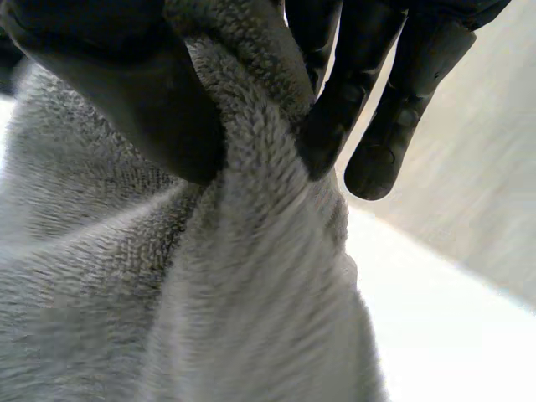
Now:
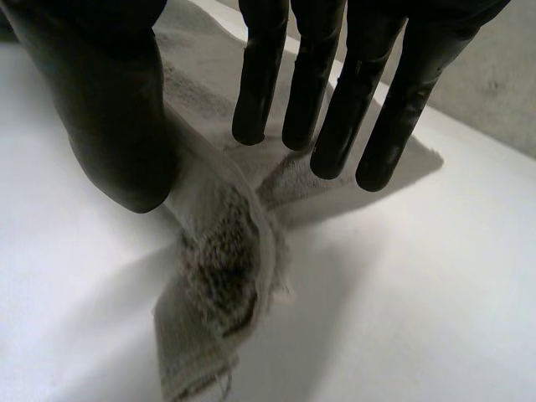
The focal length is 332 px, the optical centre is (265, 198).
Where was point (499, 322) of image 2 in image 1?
out of view
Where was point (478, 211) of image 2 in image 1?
out of view
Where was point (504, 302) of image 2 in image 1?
out of view
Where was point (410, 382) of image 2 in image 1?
out of view
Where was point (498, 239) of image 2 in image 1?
out of view
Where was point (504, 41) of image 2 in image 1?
out of view
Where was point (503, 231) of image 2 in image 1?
out of view
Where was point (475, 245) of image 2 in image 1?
out of view
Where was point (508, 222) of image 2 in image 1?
out of view
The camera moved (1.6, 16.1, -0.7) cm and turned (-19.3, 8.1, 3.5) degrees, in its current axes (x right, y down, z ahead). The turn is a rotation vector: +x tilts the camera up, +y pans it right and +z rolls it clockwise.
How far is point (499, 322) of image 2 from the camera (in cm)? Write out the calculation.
Match in image 1: out of view, so can't triangulate
Depth by eye ≈ 18.7 cm
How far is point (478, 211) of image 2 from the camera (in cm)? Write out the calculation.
Match in image 1: out of view, so can't triangulate
Depth by eye ≈ 30.3 cm
